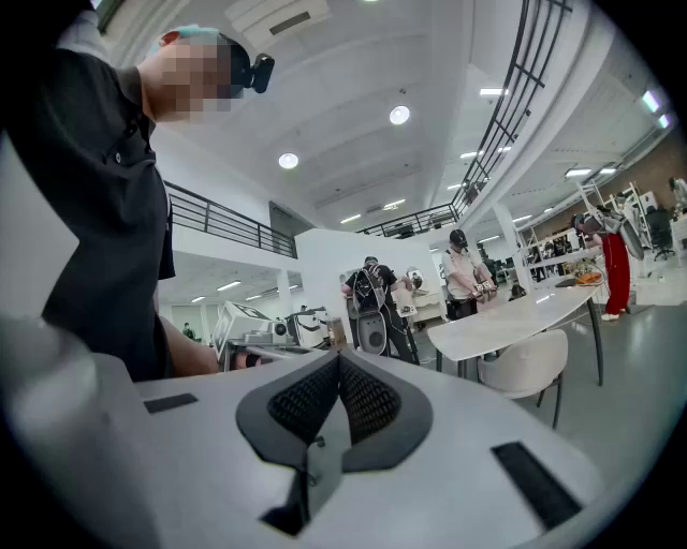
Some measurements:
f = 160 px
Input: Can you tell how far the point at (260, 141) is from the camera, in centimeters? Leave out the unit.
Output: 348.6
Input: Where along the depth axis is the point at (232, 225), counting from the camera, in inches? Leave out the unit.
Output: 127.9
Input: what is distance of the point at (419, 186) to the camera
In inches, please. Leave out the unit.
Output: 282.0
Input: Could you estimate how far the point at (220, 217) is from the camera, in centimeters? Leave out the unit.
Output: 302.5
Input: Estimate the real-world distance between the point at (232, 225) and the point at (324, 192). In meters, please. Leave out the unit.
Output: 4.436
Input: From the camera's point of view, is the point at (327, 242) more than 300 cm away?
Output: Yes
